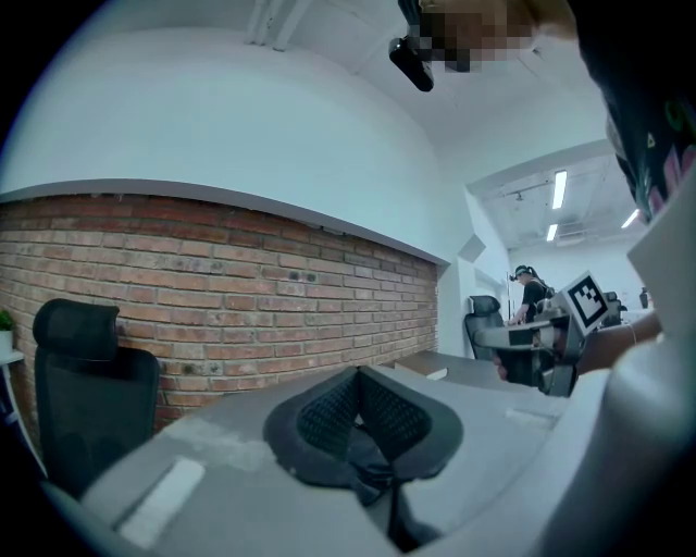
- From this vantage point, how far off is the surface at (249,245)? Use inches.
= 21.5
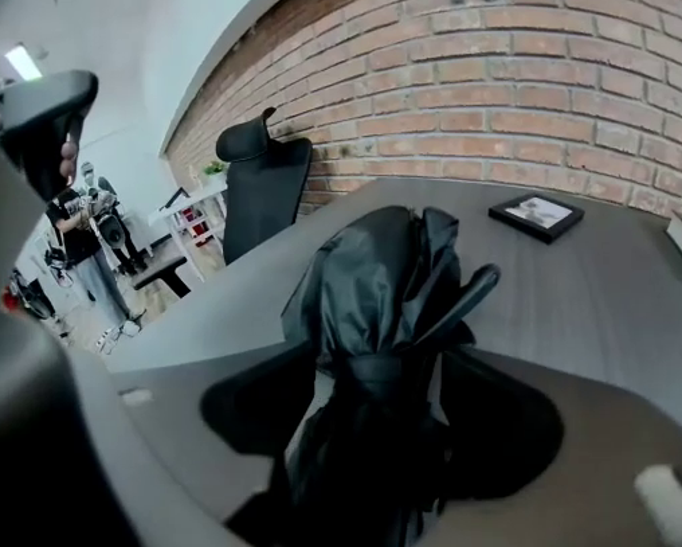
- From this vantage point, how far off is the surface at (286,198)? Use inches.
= 26.0
